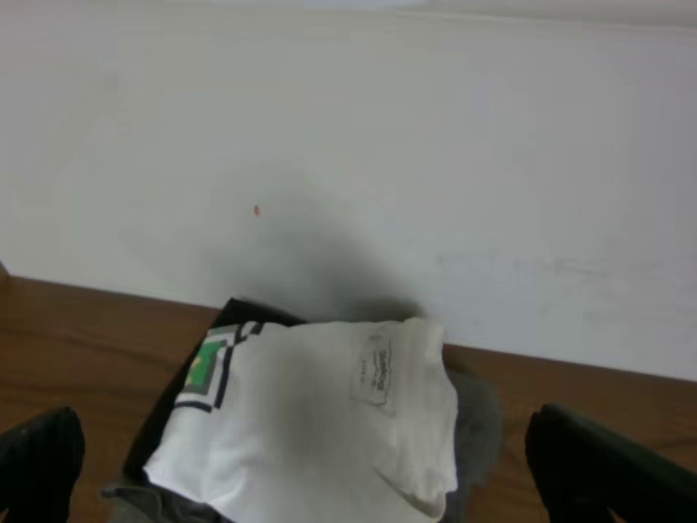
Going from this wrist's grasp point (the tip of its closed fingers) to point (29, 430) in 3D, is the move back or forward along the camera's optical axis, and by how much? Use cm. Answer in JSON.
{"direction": "back", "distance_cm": 2.1}

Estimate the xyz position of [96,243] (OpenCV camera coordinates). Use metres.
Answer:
(-0.280, -0.020, 0.500)

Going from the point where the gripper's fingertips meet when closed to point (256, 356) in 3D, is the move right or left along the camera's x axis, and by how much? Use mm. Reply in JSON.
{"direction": "left", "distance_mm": 68}

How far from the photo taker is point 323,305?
0.530 m

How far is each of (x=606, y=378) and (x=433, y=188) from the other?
1.038ft

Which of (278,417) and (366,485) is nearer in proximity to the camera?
(366,485)

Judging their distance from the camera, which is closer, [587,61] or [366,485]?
[587,61]

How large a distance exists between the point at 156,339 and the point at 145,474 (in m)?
0.240

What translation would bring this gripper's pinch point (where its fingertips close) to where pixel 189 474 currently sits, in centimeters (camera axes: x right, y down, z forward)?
(-10.3, 11.7, 22.9)

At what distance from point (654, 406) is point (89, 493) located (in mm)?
572

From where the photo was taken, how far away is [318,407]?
1.187ft

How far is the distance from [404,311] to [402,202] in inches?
6.07

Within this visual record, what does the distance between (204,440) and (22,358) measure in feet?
1.024

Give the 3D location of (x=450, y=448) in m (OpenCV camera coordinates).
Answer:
(0.074, 0.137, 0.354)

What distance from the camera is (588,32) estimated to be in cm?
29.5

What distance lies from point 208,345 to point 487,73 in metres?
0.299

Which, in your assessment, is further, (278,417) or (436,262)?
(436,262)

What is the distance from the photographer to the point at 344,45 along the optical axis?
0.314 metres

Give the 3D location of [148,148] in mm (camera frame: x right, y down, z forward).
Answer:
(-173, -98, 395)

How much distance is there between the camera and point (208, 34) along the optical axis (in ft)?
1.034

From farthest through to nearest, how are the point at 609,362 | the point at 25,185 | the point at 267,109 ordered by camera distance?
the point at 609,362, the point at 25,185, the point at 267,109

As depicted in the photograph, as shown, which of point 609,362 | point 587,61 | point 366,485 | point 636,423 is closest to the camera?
point 587,61

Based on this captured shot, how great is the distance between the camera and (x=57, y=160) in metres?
0.416

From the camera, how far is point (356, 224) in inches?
17.08

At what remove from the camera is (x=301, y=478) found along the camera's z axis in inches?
13.01

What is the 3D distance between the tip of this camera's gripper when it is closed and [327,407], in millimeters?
279

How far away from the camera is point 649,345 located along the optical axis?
1.657 feet
